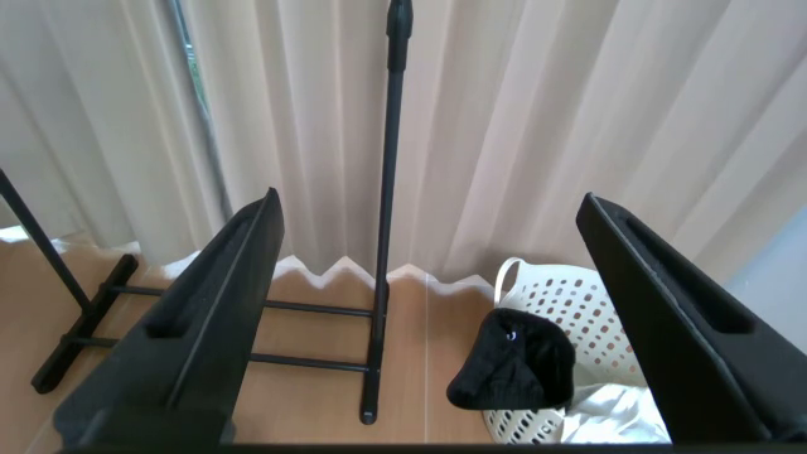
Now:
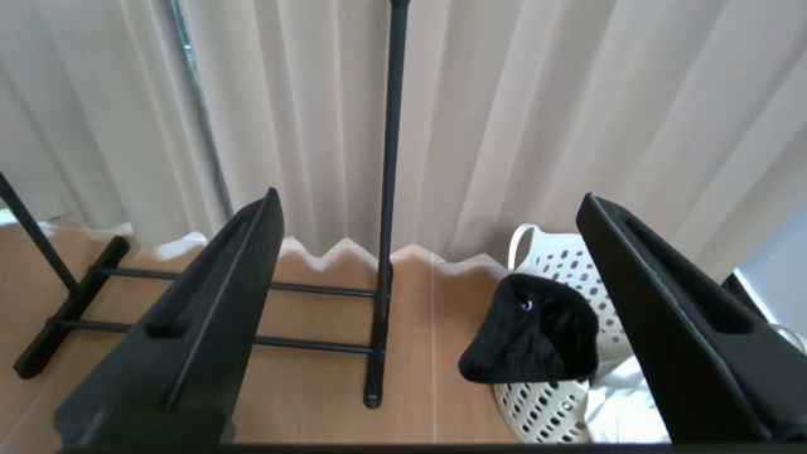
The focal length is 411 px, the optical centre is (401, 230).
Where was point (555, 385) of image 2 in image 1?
[535, 411]
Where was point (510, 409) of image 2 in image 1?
[496, 427]
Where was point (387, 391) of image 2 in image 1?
[382, 408]
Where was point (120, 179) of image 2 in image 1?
[131, 204]
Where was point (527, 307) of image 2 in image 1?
[511, 337]
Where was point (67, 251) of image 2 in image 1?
[79, 269]
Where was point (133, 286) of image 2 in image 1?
[141, 304]
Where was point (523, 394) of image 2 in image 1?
[508, 415]
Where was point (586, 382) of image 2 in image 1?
[563, 410]
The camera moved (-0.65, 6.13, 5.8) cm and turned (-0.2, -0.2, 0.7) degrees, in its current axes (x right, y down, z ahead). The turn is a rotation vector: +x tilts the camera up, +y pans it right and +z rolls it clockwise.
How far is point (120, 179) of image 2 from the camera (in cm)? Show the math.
Same point in image 1: (131, 204)
Lens distortion: small
With the camera's turn undone = (131, 204) rotated by (0.2, 0.2, -0.7) degrees = (133, 206)
Disparity in y = 206 - 179 = 27 px
Pixels from centre = 206 - 230 = -24 px
Depth = (focal length · move down - pixels from centre · move ahead) / disparity = (411 · 6.13 - (-24) · 5.8) / 27 = (2519.43 - (-139.2)) / 27 = 2658.63 / 27 = 98.5 cm
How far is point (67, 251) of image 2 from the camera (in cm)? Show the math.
Same point in image 1: (79, 269)
Lens distortion: small
With the camera's turn undone = (79, 269) rotated by (0.2, 0.2, -0.7) degrees = (82, 271)
Disparity in y = 271 - 251 = 20 px
Pixels from centre = 271 - 230 = 41 px
Depth = (focal length · move down - pixels from centre · move ahead) / disparity = (411 · 6.13 - 41 · 5.8) / 20 = (2519.43 - 237.8) / 20 = 2281.63 / 20 = 114.1 cm
